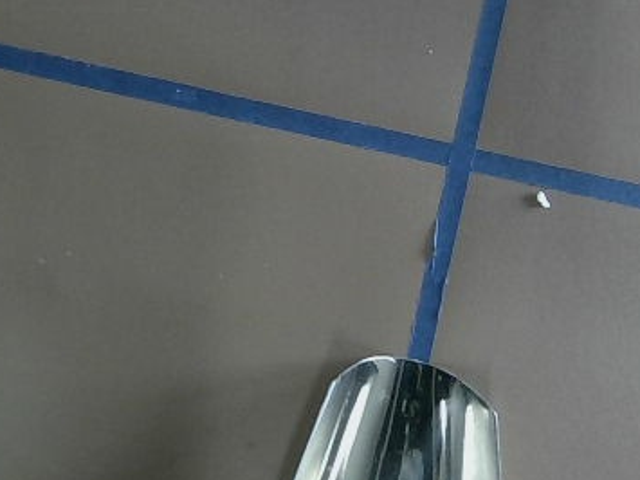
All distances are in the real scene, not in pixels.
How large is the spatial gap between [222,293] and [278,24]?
0.12 m

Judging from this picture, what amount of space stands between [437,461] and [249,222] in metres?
0.13

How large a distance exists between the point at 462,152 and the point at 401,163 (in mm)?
27

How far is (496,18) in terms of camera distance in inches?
14.19

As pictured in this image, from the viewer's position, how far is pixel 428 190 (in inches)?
14.06

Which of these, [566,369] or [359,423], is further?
[566,369]

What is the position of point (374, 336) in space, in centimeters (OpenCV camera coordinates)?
(2.3, 4.1, 35.4)

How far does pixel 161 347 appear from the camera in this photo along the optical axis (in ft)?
1.15

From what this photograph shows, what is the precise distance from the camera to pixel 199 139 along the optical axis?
35.5cm

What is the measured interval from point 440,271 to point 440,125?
0.206 feet

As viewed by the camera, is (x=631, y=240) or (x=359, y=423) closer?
(x=359, y=423)

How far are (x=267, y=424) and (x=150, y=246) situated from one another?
0.295 feet

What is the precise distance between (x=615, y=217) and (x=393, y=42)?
0.402 feet

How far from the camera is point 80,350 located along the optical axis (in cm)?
35.1

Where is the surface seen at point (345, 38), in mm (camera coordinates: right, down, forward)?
(11, -86, 358)

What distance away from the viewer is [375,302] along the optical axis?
1.164 ft

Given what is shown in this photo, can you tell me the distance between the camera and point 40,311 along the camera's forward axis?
1.152 ft

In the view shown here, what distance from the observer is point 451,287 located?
0.36m

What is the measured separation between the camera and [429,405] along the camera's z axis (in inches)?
13.38

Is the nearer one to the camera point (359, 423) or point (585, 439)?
point (359, 423)

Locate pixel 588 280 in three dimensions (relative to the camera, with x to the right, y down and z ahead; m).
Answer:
(0.117, 0.018, 0.358)
